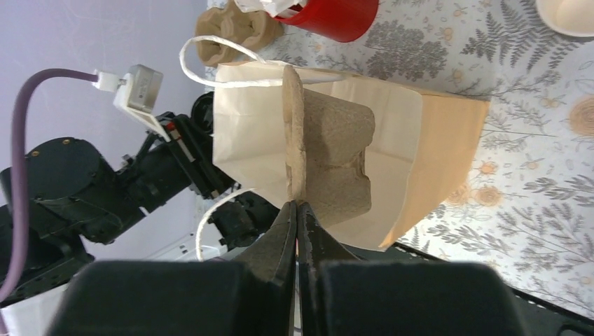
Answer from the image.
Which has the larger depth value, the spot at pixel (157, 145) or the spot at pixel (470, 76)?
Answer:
spot at pixel (470, 76)
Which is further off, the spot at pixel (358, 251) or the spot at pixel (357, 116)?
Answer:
spot at pixel (358, 251)
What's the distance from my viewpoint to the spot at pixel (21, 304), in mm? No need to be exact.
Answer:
302
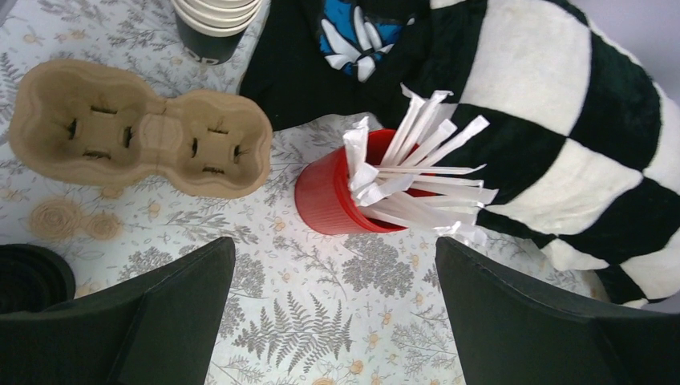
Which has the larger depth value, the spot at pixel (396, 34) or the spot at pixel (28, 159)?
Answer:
spot at pixel (396, 34)
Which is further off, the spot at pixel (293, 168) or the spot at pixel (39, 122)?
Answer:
spot at pixel (293, 168)
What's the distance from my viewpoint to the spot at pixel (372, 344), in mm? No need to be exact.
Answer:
482
